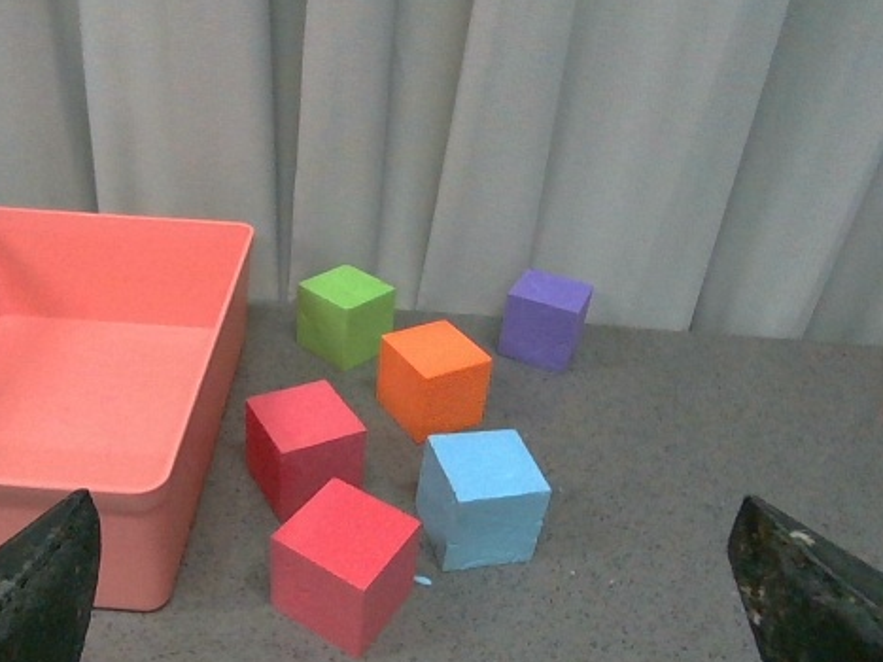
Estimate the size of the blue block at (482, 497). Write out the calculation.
Real size ≈ 8.1 cm
Endpoints: (478, 432), (488, 564)
Size in the image = √((488 − 478)² + (564 − 432)²) = 132 px
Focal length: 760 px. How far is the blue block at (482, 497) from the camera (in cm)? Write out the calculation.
Depth = focal length × real size ÷ size in the image = 760 × 8.1 ÷ 132 = 46.6 cm
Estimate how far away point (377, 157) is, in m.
0.658
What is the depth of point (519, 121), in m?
0.626
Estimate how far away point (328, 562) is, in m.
0.385
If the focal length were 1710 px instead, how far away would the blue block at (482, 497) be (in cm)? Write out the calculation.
Depth = focal length × real size ÷ size in the image = 1710 × 8.1 ÷ 132 = 104.9 cm
